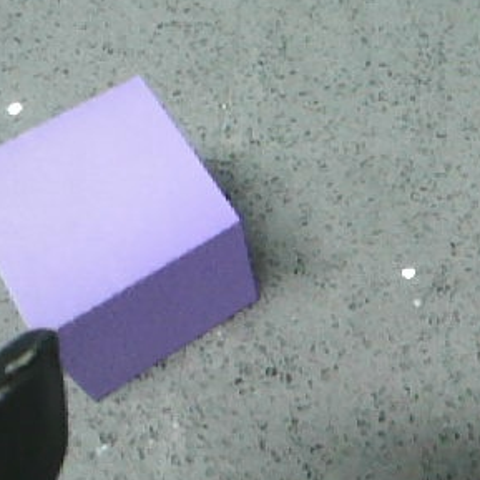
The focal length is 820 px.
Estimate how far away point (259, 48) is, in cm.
32.9
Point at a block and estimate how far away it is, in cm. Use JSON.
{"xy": [115, 240], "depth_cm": 22.3}
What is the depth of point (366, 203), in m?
0.294
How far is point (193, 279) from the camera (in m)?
0.236
